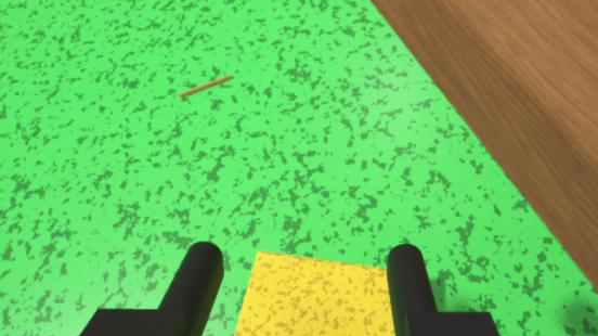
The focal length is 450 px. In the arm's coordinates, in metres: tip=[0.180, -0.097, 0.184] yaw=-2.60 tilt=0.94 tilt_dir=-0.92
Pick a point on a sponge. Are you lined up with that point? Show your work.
Sponge: at (315, 317)
Spot straight below the gripper: (342, 317)
Error right in the image ≈ -0.014 m
Error up in the image ≈ 0.000 m
Image right, in the arm's axes = (cos(yaw), sin(yaw)) = (cos(-2.60), sin(-2.60)) = (-0.857, -0.516)
Image up, in the arm's axes = (-sin(yaw), cos(yaw)) = (0.516, -0.857)
Move = error right * image right + error up * image up = -0.014 * (-0.857, -0.516) + 0.000 * (0.516, -0.857) = (0.012, 0.007) m
Goal = tip + move = (0.180, -0.097) + (0.012, 0.007) = (0.192, -0.090) m
Distance to move = sqrt(0.012^2 + 0.007^2) = 0.014 m
Lined up (within 0.02 m)? 0.014 < 0.02, so yes
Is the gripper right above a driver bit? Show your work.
Driver bit: at (205, 86)
Spot straight below the gripper: (342, 317)
Error right in the image ≈ -0.120 m
Error up in the image ≈ 0.184 m
Image right, in the arm's axes = (cos(yaw), sin(yaw)) = (cos(-2.60), sin(-2.60)) = (-0.857, -0.516)
Image up, in the arm's axes = (-sin(yaw), cos(yaw)) = (0.516, -0.857)
Move = error right * image right + error up * image up = -0.120 * (-0.857, -0.516) + 0.184 * (0.516, -0.857) = (0.198, -0.096) m
Goal = tip + move = (0.180, -0.097) + (0.198, -0.096) = (0.378, -0.193) m
Distance to move = sqrt(0.198^2 + (-0.096)^2) = 0.220 m
Lined up (within 0.02 m)? 0.220 >= 0.02, so no
